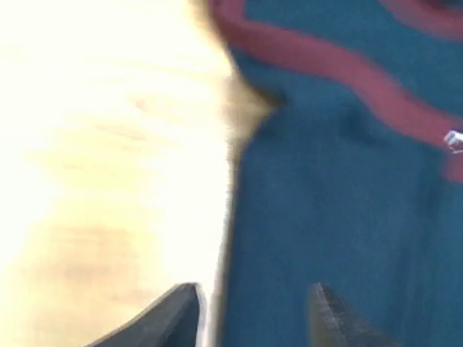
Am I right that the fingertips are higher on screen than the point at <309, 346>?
yes

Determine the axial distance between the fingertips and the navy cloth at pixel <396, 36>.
approximately 185 millimetres

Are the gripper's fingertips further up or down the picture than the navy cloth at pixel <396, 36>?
down

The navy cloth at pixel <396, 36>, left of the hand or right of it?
right

